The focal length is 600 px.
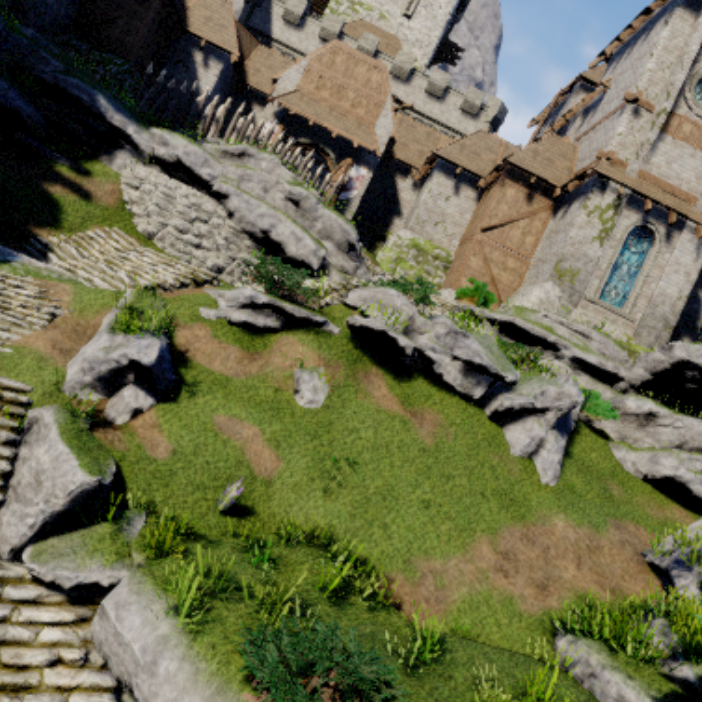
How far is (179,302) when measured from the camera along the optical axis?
16092mm

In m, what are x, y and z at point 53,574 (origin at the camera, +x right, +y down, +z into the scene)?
(-4.61, 3.46, 8.96)

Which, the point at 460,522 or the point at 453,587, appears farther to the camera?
the point at 460,522

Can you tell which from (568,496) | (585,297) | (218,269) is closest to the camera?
(568,496)

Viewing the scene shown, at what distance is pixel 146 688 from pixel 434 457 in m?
9.54

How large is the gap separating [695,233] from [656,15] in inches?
424

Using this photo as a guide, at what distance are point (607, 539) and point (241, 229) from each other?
52.4 ft

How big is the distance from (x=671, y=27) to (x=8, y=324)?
28.9m

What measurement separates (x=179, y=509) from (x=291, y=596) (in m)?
2.86

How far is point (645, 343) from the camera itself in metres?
26.2

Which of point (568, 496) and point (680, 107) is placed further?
point (680, 107)

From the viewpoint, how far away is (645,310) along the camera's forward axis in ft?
86.6

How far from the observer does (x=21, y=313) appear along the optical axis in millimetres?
13679

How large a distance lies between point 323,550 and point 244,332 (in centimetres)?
655

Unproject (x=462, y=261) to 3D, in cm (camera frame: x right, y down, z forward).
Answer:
(530, -424, 2884)

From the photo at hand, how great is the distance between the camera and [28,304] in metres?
14.0

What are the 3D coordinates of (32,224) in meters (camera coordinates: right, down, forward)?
(-10.08, -3.98, 18.63)

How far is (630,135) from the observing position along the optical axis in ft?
87.3

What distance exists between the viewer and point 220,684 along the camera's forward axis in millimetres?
7418

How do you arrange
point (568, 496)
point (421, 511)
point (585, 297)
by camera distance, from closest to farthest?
1. point (421, 511)
2. point (568, 496)
3. point (585, 297)

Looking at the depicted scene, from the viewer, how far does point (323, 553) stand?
1197 cm

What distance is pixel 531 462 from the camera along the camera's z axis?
17337mm

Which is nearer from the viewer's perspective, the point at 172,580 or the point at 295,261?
the point at 172,580
